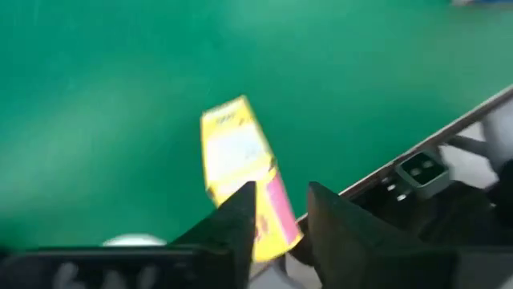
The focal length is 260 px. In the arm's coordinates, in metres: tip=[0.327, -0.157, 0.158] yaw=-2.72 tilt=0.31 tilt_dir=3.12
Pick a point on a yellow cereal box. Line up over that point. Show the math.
Yellow cereal box: pixel (239, 160)
Going straight down, the gripper lands at: (222, 92)
Offset right in the picture: about -0.006 m, ignoring height (the point only appears right of the landing spot because of the viewpoint)
Offset up in the picture: about -0.018 m
Picture right, in the arm's axes = (cos(yaw), sin(yaw)) = (cos(-2.72), sin(-2.72)) = (-0.912, -0.409)
Picture up, in the arm's axes = (-sin(yaw), cos(yaw)) = (0.409, -0.912)
Move = offset right * picture right + offset up * picture up = -0.006 * (-0.912, -0.409) + (-0.018) * (0.409, -0.912) = (-0.002, 0.019) m
Goal = tip + move = (0.327, -0.157) + (-0.002, 0.019) = (0.325, -0.138) m
Distance to move = sqrt((-0.002)^2 + 0.019^2) = 0.019 m
Lined up already (within 0.02 m)? 0.019 < 0.02, so yes
